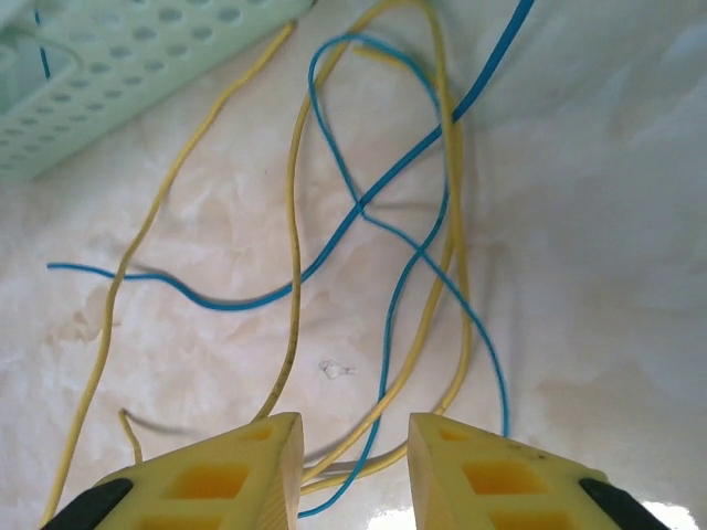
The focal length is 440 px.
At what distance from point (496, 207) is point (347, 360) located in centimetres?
7.8

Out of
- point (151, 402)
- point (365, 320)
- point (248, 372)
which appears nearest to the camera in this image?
point (365, 320)

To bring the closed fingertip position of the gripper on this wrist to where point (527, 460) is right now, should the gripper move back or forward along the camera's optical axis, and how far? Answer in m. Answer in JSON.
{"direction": "back", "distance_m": 0.024}

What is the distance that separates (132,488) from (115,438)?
21.1 cm

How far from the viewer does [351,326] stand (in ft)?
0.545

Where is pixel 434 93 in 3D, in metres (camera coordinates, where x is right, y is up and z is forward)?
(0.027, 0.060, 0.146)

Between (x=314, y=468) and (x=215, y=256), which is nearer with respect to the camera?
(x=314, y=468)

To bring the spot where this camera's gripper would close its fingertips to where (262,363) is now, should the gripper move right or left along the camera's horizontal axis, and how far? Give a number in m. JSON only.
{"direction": "left", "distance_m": 0.040}

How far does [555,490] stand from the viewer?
61 mm

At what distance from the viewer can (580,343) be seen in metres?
0.129

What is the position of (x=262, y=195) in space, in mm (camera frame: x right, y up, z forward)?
(-39, 32, 187)

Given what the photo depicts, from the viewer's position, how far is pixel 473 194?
14.4 cm

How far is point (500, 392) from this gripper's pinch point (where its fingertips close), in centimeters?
6.6

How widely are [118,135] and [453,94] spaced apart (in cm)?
18.5

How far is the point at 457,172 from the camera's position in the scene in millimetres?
145

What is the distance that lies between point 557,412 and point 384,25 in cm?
14.5

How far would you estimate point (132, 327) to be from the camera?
0.755ft

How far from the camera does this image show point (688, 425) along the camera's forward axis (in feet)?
0.381

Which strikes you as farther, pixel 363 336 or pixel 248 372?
pixel 248 372

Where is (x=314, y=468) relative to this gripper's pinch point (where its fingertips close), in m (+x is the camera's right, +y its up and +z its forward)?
(-0.016, -0.043, 0.077)

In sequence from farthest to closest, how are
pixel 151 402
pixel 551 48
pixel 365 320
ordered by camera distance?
1. pixel 151 402
2. pixel 365 320
3. pixel 551 48

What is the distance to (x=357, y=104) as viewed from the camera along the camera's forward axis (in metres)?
0.165

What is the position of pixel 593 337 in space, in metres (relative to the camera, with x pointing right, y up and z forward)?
(0.071, -0.020, 0.127)

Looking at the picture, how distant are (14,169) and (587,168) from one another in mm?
295

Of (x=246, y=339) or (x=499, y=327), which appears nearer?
(x=499, y=327)

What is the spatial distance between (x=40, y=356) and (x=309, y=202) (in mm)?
225

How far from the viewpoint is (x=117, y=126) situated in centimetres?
23.1
